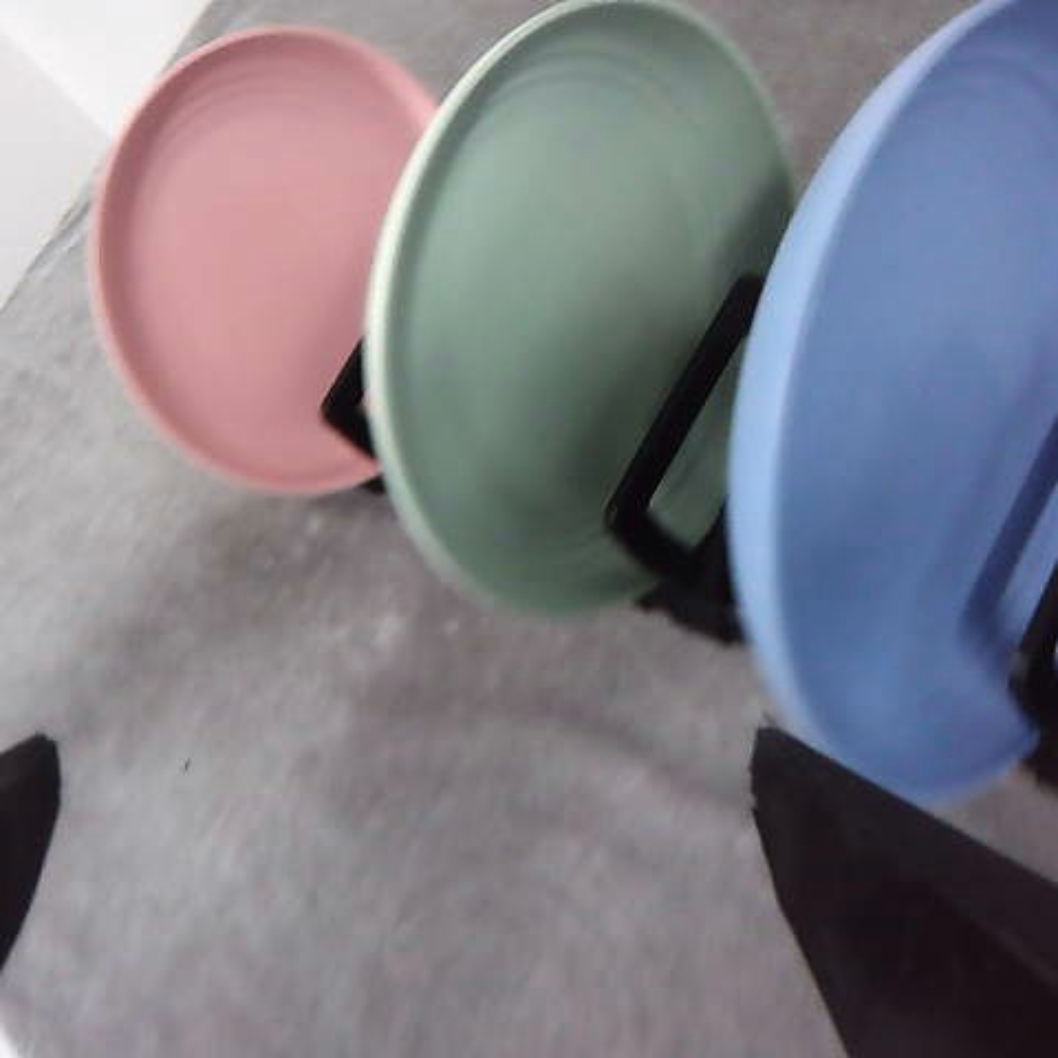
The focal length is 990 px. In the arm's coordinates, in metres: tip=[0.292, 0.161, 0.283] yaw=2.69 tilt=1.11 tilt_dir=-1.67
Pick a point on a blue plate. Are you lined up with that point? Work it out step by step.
Blue plate: at (913, 439)
Going straight down, the gripper lands at: (885, 1048)
Offset right in the picture ≈ 0.064 m
Offset up in the picture ≈ 0.131 m
Picture right, in the arm's axes = (cos(yaw), sin(yaw)) = (cos(2.69), sin(2.69)) = (-0.900, 0.436)
Picture up, in the arm's axes = (-sin(yaw), cos(yaw)) = (-0.436, -0.900)
Move = offset right × picture right + offset up × picture up = 0.064 × (-0.900, 0.436) + 0.131 × (-0.436, -0.900) = (-0.115, -0.090) m
Goal = tip + move = (0.292, 0.161) + (-0.115, -0.090) = (0.177, 0.071) m
Length of the move = √((-0.115)² + (-0.090)²) = 0.146 m
Lined up (within 0.02 m)? 0.146 ≥ 0.02, so no
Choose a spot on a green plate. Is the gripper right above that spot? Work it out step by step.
Green plate: at (591, 188)
Going straight down, the gripper lands at: (885, 1048)
Offset right in the picture ≈ 0.003 m
Offset up in the picture ≈ 0.235 m
Picture right, in the arm's axes = (cos(yaw), sin(yaw)) = (cos(2.69), sin(2.69)) = (-0.900, 0.436)
Picture up, in the arm's axes = (-sin(yaw), cos(yaw)) = (-0.436, -0.900)
Move = offset right × picture right + offset up × picture up = 0.003 × (-0.900, 0.436) + 0.235 × (-0.436, -0.900) = (-0.105, -0.210) m
Goal = tip + move = (0.292, 0.161) + (-0.105, -0.210) = (0.187, -0.049) m
Length of the move = √((-0.105)² + (-0.210)²) = 0.235 m
Lined up (within 0.02 m)? 0.235 ≥ 0.02, so no
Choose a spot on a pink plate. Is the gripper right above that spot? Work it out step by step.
Pink plate: at (252, 170)
Going straight down, the gripper lands at: (885, 1048)
Offset right in the picture ≈ -0.145 m
Offset up in the picture ≈ 0.345 m
Picture right, in the arm's axes = (cos(yaw), sin(yaw)) = (cos(2.69), sin(2.69)) = (-0.900, 0.436)
Picture up, in the arm's axes = (-sin(yaw), cos(yaw)) = (-0.436, -0.900)
Move = offset right × picture right + offset up × picture up = -0.145 × (-0.900, 0.436) + 0.345 × (-0.436, -0.900) = (-0.020, -0.374) m
Goal = tip + move = (0.292, 0.161) + (-0.020, -0.374) = (0.272, -0.213) m
Length of the move = √((-0.020)² + (-0.374)²) = 0.375 m
Lined up (within 0.02 m)? 0.375 ≥ 0.02, so no
